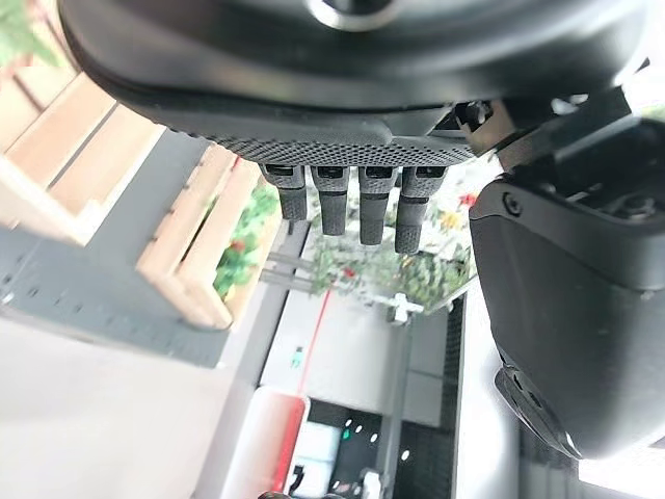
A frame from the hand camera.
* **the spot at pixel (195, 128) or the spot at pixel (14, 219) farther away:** The spot at pixel (14, 219)
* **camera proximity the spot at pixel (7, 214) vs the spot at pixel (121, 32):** The spot at pixel (121, 32)
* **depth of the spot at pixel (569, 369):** 69 millimeters
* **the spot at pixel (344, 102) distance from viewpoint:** 54 millimeters
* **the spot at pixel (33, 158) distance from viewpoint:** 315 millimeters
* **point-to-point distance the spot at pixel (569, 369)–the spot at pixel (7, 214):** 410 millimeters
